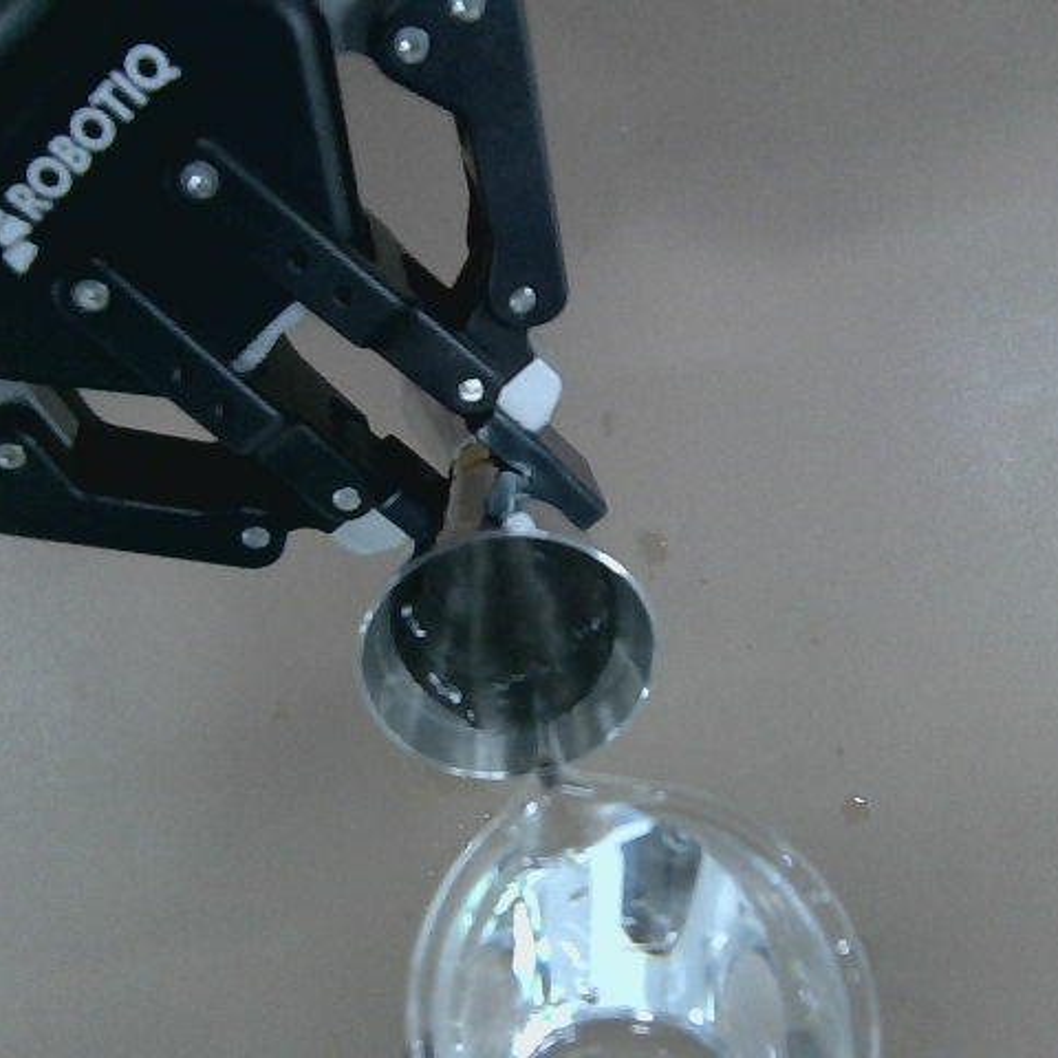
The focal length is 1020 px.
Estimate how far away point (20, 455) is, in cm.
17.1
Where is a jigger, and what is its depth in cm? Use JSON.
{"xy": [512, 653], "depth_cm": 17.3}
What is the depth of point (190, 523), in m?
0.19
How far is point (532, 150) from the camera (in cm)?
15.6
